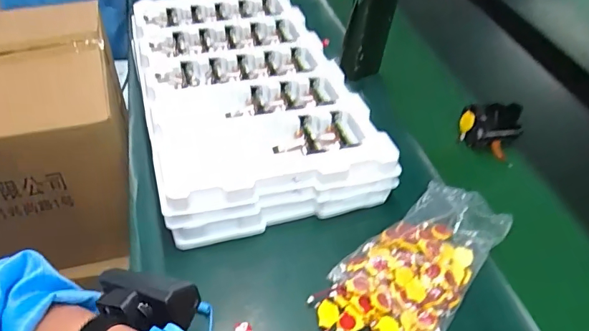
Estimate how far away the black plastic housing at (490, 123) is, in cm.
56.0
